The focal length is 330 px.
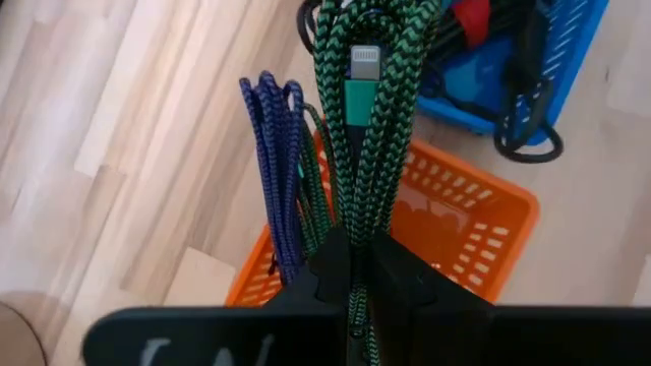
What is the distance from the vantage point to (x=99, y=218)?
254 millimetres

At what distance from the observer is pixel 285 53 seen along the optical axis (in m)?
0.241

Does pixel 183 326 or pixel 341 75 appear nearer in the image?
pixel 183 326

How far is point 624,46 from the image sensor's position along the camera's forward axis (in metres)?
0.205

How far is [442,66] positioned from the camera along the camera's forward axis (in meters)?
0.215

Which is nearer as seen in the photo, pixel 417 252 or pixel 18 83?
pixel 417 252

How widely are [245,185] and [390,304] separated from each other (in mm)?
182

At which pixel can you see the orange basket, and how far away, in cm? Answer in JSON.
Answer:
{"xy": [458, 220], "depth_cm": 20.5}

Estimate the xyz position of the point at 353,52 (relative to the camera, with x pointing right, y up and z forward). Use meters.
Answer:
(0.007, 0.035, 0.086)

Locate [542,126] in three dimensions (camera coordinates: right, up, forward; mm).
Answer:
(98, 27, 150)

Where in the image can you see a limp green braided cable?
(366,121)

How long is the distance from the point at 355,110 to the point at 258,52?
0.605ft

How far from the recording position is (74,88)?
26.9cm

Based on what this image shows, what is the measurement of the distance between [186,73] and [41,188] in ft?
0.503

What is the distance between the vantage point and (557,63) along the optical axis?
0.164 meters

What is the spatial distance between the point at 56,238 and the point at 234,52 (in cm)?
20.3

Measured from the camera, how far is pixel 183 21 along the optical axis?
25.8cm

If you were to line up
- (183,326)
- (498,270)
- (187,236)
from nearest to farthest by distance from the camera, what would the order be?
(183,326) < (498,270) < (187,236)

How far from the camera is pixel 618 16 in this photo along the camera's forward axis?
0.678ft
